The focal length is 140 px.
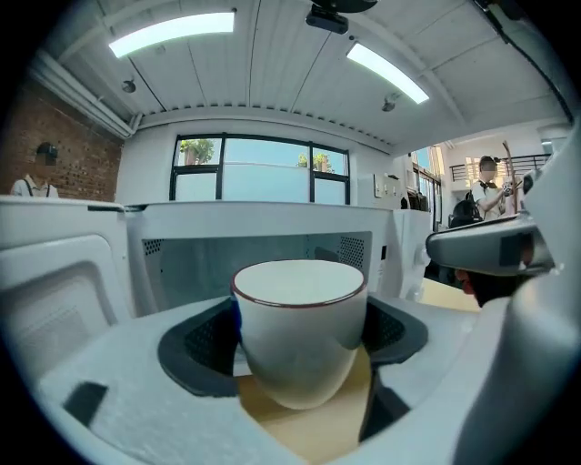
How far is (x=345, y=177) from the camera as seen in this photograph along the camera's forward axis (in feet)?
7.980

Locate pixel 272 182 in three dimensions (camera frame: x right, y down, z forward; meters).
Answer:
(-0.295, -0.809, 2.130)

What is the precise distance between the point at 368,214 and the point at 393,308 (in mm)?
127

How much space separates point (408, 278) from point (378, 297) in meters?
0.142

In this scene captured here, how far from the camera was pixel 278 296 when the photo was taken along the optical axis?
86mm

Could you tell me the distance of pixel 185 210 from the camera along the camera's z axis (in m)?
0.126

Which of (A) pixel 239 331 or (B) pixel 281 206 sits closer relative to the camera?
(A) pixel 239 331

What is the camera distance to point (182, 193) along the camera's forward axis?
5.880 ft

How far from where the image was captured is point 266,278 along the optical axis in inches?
4.20

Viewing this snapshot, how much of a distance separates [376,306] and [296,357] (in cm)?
7.1

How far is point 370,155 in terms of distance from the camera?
227.8 cm

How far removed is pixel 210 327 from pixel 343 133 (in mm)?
2893

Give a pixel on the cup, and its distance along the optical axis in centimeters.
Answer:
(300, 327), 7.3 centimeters

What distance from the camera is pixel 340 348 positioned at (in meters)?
0.081

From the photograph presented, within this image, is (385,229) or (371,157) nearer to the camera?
(385,229)

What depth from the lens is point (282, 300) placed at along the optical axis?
8.1 cm

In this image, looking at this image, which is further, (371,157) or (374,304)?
(371,157)

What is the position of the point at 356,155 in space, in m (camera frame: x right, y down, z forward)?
(1.231, -1.442, 2.204)
